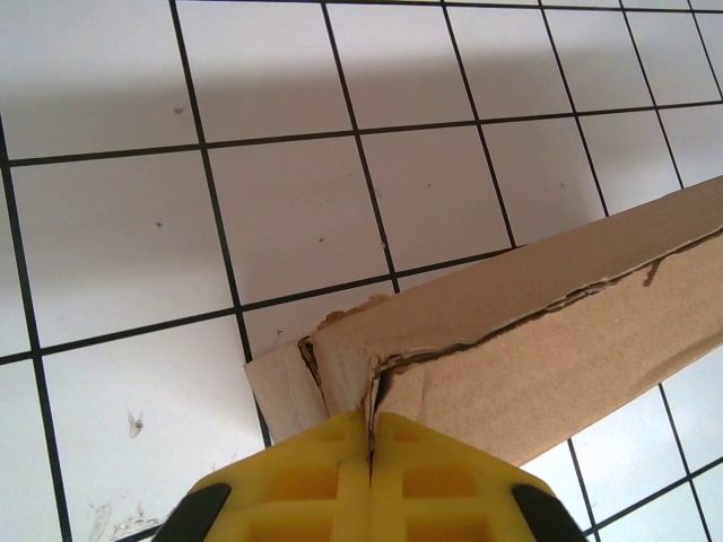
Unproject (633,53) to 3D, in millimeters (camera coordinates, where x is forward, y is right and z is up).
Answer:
(410, 254, 204)

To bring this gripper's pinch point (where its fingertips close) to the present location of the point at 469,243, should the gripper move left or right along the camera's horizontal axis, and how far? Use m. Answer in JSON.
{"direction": "right", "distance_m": 0.076}

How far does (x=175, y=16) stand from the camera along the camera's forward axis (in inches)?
10.80

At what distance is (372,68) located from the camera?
31.4 cm

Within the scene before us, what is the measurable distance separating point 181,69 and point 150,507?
24.7 cm

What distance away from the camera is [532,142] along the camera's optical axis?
35.0 cm

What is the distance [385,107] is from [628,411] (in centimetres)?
28.6

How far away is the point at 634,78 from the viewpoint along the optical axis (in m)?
0.404

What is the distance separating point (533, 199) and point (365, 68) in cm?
15.8

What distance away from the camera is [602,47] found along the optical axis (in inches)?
15.65

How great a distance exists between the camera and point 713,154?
0.421 m

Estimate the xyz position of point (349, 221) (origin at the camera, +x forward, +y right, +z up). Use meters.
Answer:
(0.287, -0.006, 0.033)

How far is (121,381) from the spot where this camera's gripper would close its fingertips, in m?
0.186

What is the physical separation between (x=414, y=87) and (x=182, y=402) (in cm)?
25.8

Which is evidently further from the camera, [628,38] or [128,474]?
[628,38]

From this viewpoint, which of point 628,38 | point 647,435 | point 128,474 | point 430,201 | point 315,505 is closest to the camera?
point 315,505

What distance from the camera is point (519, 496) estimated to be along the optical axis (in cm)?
6.1

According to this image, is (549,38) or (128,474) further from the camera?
(549,38)

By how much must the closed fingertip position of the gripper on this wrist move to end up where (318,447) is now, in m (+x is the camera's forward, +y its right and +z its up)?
(-0.019, -0.008, 0.005)

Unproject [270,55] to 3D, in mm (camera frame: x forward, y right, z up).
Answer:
(290, -58, 142)

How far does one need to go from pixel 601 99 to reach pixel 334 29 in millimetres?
240

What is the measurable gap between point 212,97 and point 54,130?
88 millimetres

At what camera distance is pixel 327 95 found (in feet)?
0.980

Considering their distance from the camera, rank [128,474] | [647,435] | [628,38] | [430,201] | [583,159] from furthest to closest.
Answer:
[628,38] → [583,159] → [647,435] → [430,201] → [128,474]

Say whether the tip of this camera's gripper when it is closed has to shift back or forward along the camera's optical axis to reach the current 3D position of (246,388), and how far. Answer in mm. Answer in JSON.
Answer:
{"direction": "forward", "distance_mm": 155}

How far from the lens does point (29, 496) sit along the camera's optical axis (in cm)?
20.9

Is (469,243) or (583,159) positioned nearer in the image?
(469,243)
